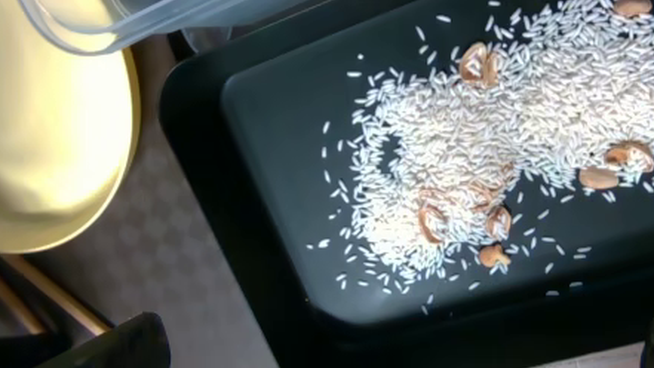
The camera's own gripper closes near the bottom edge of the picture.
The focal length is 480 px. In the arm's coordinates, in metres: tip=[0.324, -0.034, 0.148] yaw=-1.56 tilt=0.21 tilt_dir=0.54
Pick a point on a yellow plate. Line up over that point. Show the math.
Yellow plate: pixel (33, 104)
Where the gripper would land: (433, 174)
Gap right in the image ≈ -0.220 m
Gap up in the image ≈ 0.032 m
Image right, in the arm's axes = (cos(yaw), sin(yaw)) = (cos(-1.56), sin(-1.56)) = (0.011, -1.000)
Image up, in the arm's axes = (-sin(yaw), cos(yaw)) = (1.000, 0.011)
Move = gap right × image right + gap up × image up = -0.220 × (0.011, -1.000) + 0.032 × (1.000, 0.011) = (0.030, 0.220) m
Goal = tip + move = (0.324, -0.034) + (0.030, 0.220) = (0.354, 0.186) m
Distance to move = √(0.030² + 0.220²) = 0.222 m
Lined up before moving (within 0.02 m)? 0.222 ≥ 0.02, so no
